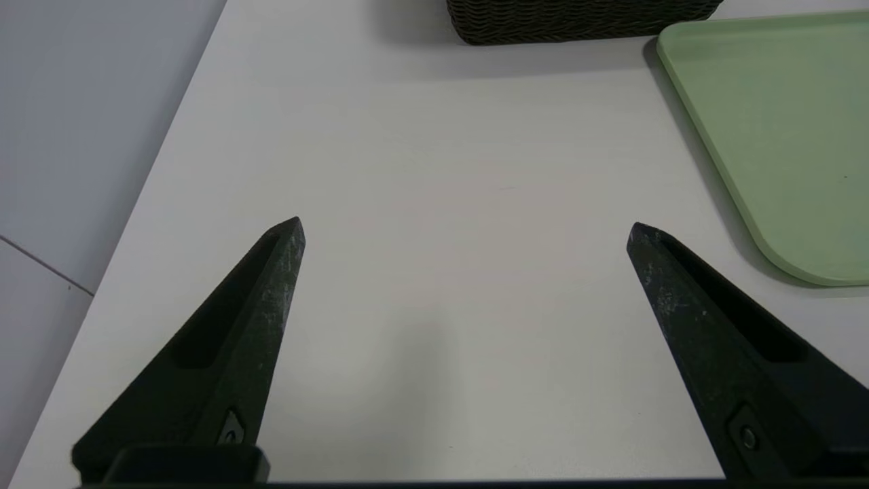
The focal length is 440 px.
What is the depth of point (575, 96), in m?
0.363
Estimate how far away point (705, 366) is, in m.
0.090
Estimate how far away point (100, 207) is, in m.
0.309
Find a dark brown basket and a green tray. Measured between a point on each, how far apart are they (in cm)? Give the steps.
Dark brown basket: pixel (490, 21), depth ~ 38.5 cm
Green tray: pixel (768, 73), depth ~ 36.2 cm
Difference in the image plane ~ 23.6 cm
Depth difference = 38.5 - 36.2 = 2.3 cm
Total distance = sqrt(difference in the image plane**2 + depth difference**2) = sqrt(23.6**2 + 2.3**2) = 23.7 cm
